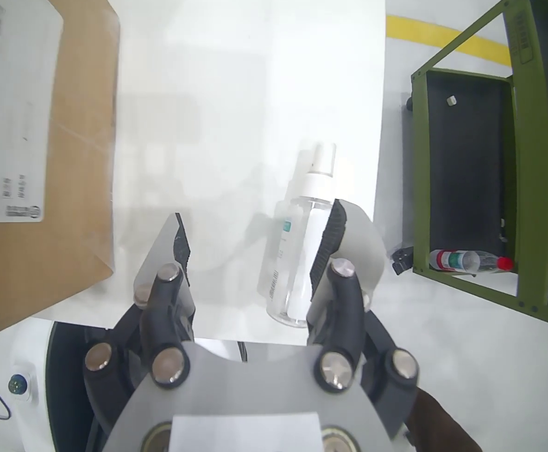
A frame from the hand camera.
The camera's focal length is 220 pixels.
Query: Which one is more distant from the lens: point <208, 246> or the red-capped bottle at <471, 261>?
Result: red-capped bottle at <471, 261>
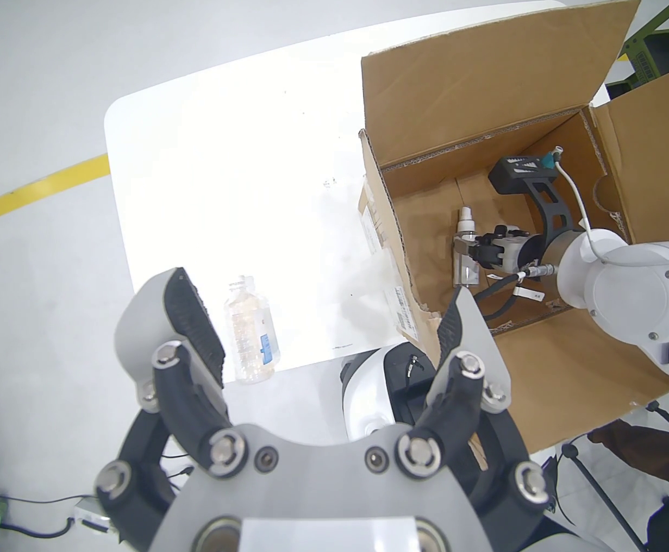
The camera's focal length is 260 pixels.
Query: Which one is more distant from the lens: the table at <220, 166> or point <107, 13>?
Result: point <107, 13>
